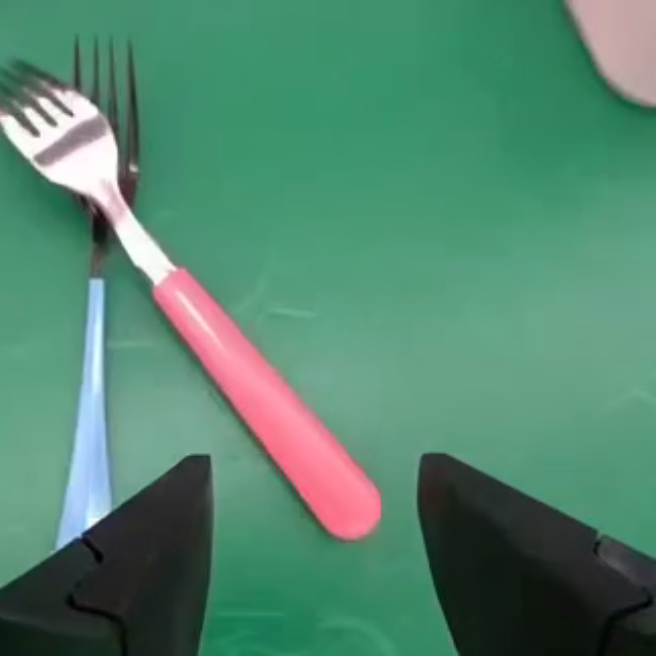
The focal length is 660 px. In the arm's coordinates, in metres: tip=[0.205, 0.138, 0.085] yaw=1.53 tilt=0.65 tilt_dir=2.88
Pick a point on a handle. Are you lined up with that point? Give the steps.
Handle: pixel (335, 486)
Spot straight below the gripper: (244, 517)
Offset right in the image ≈ 0.026 m
Offset up in the image ≈ 0.009 m
Image right, in the arm's axes = (cos(yaw), sin(yaw)) = (cos(1.53), sin(1.53)) = (0.041, 0.999)
Image up, in the arm's axes = (-sin(yaw), cos(yaw)) = (-0.999, 0.041)
Move = offset right × image right + offset up × image up = 0.026 × (0.041, 0.999) + 0.009 × (-0.999, 0.041) = (-0.008, 0.026) m
Goal = tip + move = (0.205, 0.138) + (-0.008, 0.026) = (0.197, 0.164) m
Length of the move = √((-0.008)² + 0.026²) = 0.027 m
Lined up (within 0.02 m)? 0.027 ≥ 0.02, so no
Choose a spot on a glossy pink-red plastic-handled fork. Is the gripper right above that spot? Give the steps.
Glossy pink-red plastic-handled fork: pixel (45, 118)
Spot straight below the gripper: (244, 517)
Offset right in the image ≈ -0.064 m
Offset up in the image ≈ 0.115 m
Image right, in the arm's axes = (cos(yaw), sin(yaw)) = (cos(1.53), sin(1.53)) = (0.041, 0.999)
Image up, in the arm's axes = (-sin(yaw), cos(yaw)) = (-0.999, 0.041)
Move = offset right × image right + offset up × image up = -0.064 × (0.041, 0.999) + 0.115 × (-0.999, 0.041) = (-0.118, -0.059) m
Goal = tip + move = (0.205, 0.138) + (-0.118, -0.059) = (0.087, 0.079) m
Length of the move = √((-0.118)² + (-0.059)²) = 0.132 m
Lined up (within 0.02 m)? 0.132 ≥ 0.02, so no
